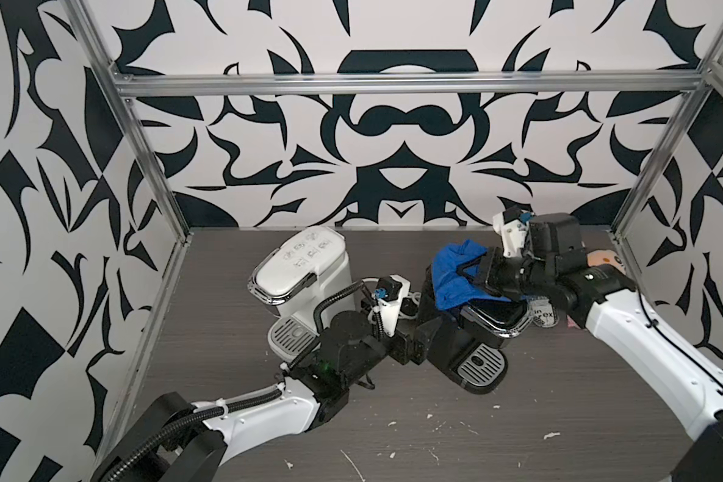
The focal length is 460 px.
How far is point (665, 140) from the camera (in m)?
1.04
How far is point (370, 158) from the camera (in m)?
1.10
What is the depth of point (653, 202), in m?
1.14
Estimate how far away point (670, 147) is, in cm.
104.3
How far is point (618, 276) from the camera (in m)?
0.60
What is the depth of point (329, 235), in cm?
90.3
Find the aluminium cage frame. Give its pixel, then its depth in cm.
(703, 80), 92.0 cm
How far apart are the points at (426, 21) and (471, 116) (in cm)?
23.3
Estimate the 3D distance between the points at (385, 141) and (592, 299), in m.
0.65
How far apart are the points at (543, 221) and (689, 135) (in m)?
0.63
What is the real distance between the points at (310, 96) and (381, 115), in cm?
15.8
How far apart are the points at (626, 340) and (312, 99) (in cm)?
76.8
